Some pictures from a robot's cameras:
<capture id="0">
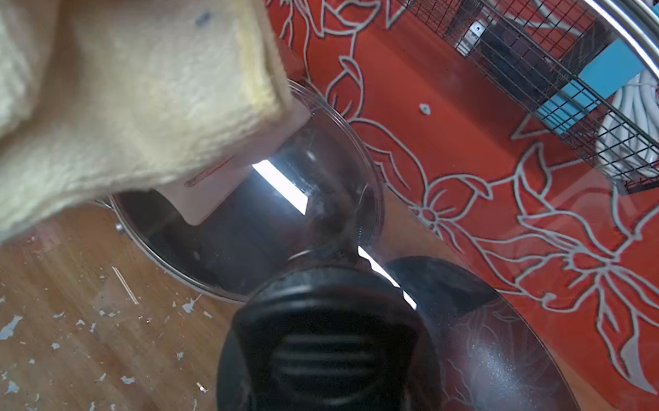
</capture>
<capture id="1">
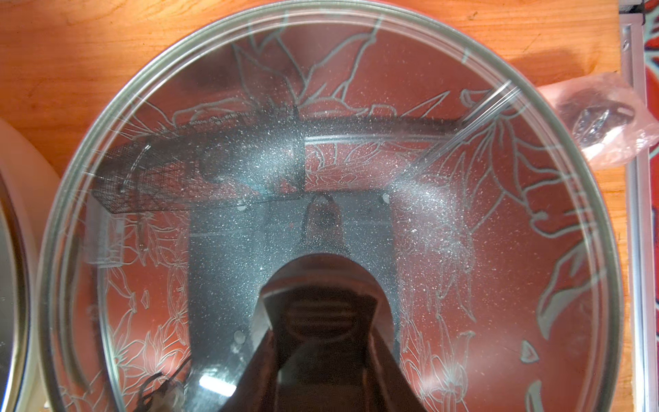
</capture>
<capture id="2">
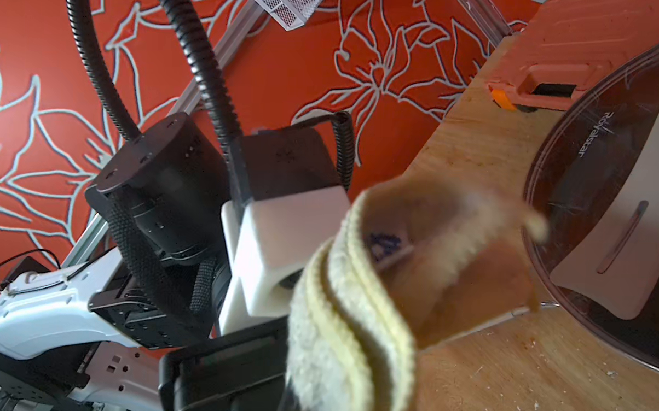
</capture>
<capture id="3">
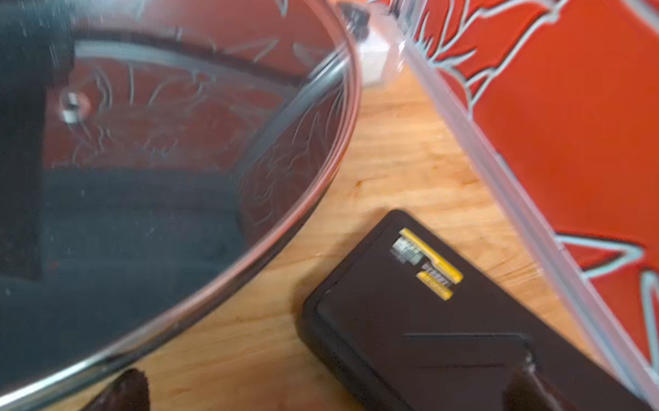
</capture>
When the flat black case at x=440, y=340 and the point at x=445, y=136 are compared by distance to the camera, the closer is the flat black case at x=440, y=340.
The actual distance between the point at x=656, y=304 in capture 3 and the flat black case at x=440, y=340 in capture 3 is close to 7.8 inches.
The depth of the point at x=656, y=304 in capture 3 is 10.4 inches.
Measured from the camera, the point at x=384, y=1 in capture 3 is 20.2 inches away.
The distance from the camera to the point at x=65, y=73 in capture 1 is 8.7 inches.
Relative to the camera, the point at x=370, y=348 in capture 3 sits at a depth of 6.6 inches.
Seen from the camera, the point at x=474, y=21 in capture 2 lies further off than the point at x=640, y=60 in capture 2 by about 15.8 inches.
